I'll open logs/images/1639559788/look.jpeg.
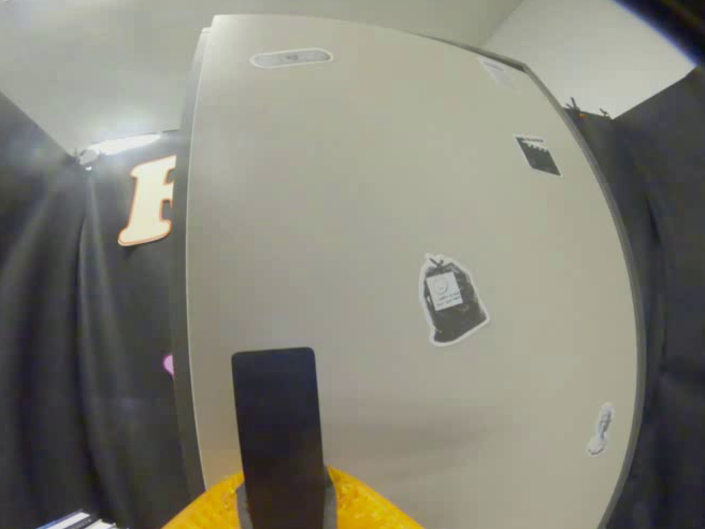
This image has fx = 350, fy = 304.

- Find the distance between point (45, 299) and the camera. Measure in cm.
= 57.8
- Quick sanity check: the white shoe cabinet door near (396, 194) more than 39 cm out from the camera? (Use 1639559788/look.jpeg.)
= no
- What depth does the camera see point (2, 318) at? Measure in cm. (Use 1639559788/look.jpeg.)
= 43.5
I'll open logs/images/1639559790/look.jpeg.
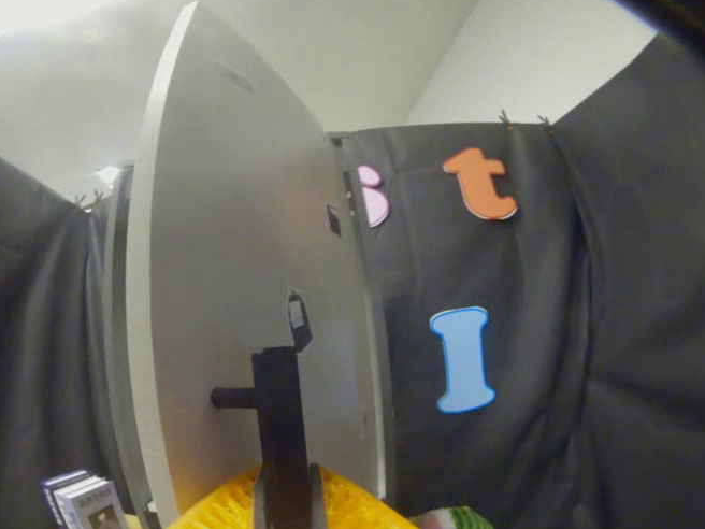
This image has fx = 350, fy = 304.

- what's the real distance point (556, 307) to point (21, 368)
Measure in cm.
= 144.1
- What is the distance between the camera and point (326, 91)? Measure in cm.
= 215.8
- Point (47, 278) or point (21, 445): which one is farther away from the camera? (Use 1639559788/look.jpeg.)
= point (47, 278)
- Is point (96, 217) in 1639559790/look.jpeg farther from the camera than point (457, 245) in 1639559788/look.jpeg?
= yes
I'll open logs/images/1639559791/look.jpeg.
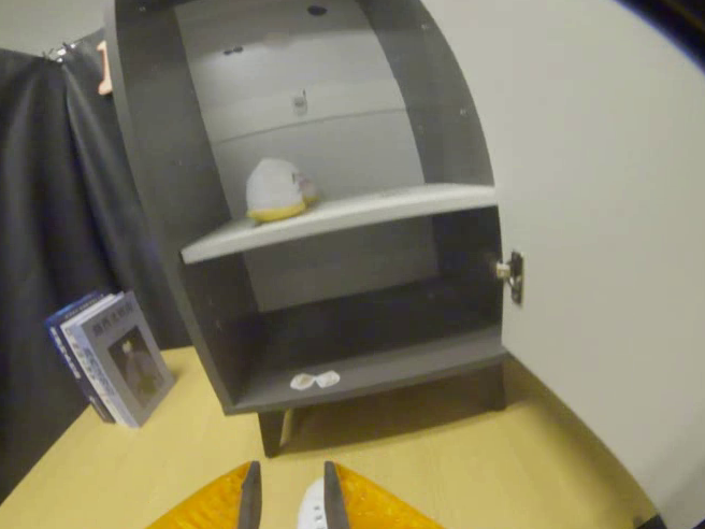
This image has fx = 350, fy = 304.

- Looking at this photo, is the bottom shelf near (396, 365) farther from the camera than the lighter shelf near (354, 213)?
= yes
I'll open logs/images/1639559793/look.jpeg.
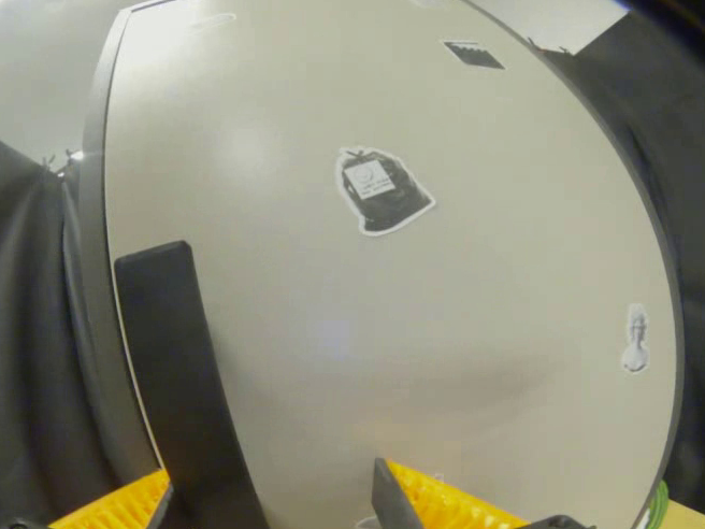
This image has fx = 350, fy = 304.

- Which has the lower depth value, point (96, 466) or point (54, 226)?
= point (96, 466)
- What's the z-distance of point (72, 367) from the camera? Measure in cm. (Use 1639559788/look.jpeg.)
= 60.2
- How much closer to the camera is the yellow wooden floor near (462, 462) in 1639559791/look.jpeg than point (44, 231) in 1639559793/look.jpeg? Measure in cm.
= 28.6
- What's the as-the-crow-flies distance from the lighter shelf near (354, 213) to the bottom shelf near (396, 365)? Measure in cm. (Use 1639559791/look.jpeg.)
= 20.0
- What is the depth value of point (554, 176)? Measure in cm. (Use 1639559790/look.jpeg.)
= 91.6
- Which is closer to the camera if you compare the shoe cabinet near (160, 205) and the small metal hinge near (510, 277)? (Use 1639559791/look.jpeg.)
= shoe cabinet
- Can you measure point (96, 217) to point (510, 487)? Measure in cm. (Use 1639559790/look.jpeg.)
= 171.1
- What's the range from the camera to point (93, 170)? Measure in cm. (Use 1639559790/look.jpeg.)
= 202.6
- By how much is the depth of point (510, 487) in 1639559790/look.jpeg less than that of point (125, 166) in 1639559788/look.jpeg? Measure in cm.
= 15.0
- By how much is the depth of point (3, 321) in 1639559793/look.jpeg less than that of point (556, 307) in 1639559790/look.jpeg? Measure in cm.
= 36.9
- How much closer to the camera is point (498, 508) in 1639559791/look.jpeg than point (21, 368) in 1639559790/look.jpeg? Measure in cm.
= 31.5
